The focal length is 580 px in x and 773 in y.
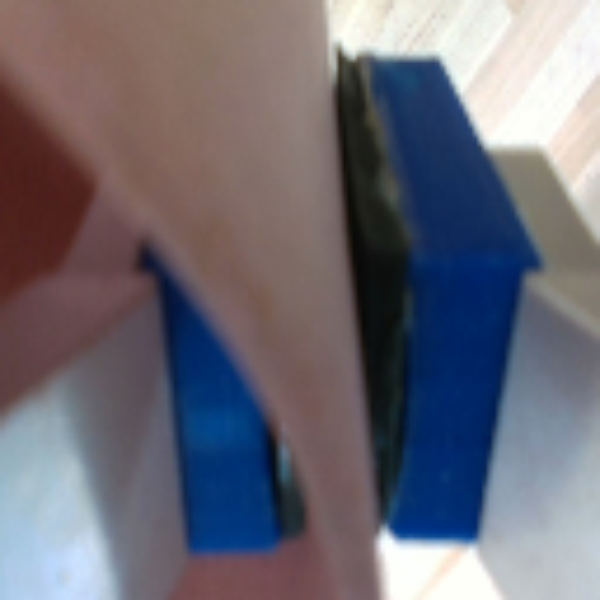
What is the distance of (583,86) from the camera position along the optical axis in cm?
41.1

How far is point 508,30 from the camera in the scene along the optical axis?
0.39m

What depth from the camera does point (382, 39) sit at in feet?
1.27

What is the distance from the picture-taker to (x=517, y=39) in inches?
15.57

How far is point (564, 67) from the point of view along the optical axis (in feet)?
1.33

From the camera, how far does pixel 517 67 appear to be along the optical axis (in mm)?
402

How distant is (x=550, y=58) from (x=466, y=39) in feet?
0.20

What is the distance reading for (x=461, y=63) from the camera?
1.307ft

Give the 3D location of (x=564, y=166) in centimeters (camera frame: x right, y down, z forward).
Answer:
(19.5, -7.3, 43.1)

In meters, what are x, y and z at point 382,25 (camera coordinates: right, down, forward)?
(0.054, -0.135, 0.385)

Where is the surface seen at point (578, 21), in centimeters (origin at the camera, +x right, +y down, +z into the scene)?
(18.8, -14.1, 39.5)

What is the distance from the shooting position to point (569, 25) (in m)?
0.40

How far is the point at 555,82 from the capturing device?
40.8 cm
